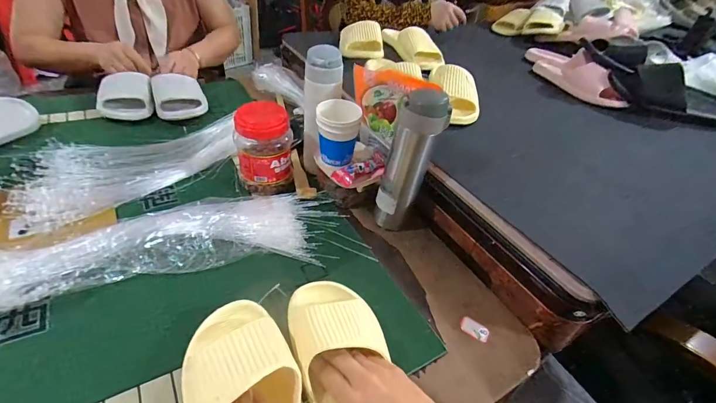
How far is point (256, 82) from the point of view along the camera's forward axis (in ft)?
3.143

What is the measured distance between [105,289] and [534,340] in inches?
22.21

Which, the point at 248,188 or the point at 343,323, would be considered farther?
the point at 248,188

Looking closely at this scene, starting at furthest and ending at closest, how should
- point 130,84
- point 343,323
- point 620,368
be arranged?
point 130,84
point 620,368
point 343,323

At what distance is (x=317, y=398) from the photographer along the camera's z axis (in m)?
0.358

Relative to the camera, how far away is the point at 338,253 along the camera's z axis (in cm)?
52.9

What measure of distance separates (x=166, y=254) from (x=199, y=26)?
2.813 ft

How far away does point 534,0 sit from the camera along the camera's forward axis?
120.0 cm

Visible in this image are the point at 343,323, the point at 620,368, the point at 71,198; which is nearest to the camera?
the point at 343,323

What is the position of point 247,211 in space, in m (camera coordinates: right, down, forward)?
(-0.167, 0.015, 0.536)

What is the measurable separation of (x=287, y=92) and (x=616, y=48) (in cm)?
80.2

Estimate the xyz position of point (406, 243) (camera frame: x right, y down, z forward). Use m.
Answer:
(0.079, 0.069, 0.574)

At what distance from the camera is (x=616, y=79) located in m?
0.825

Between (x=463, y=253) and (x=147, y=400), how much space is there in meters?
0.449

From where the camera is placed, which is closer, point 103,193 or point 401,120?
point 401,120

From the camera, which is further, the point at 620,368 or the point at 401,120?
the point at 620,368

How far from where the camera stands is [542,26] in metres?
1.163

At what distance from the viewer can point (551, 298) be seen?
44.5 centimetres

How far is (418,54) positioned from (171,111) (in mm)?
603

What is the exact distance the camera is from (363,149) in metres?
0.662

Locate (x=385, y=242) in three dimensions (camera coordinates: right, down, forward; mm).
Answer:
(45, 67, 580)

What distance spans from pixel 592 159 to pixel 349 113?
719 mm

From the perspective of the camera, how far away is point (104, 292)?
45.1 cm
